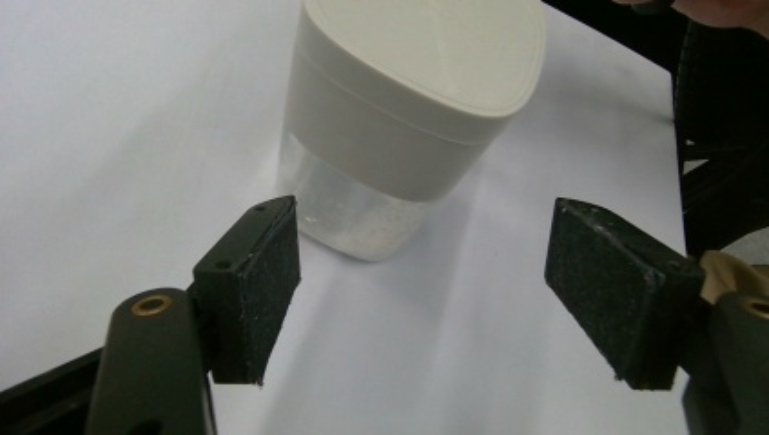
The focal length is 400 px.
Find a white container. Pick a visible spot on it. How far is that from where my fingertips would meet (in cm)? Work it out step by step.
Where the fingertips would meet: at (419, 224), depth ≈ 11.2 cm
White container: at (414, 69), depth ≈ 10.9 cm
Forward = object depth − fingertip depth = 10.9 − 11.2 = -0.3 cm
Right of the fingertips ≈ -0.2 cm
Down from the fingertips ≈ -4.3 cm
Straight-line distance = √(forward² + right² + down²) = √((-0.3)² + (-0.2)² + (-4.3)²) = 4.3 cm
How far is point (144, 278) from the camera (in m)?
0.17
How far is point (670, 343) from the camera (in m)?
0.07
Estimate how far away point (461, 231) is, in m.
0.23
